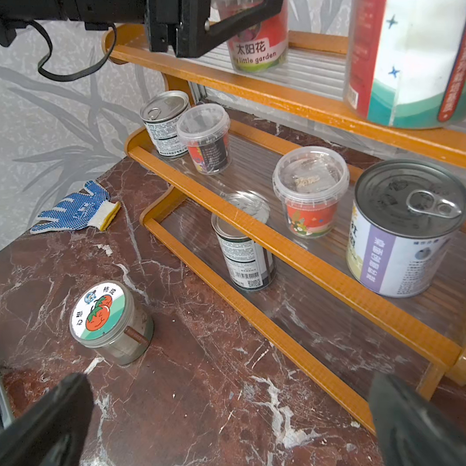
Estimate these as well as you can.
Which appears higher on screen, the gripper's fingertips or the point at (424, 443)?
the gripper's fingertips

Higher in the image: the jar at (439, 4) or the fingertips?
the jar at (439, 4)

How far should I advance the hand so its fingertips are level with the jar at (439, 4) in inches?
4.0

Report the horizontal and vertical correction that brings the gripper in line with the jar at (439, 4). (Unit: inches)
3.7 right, then 4.3 up

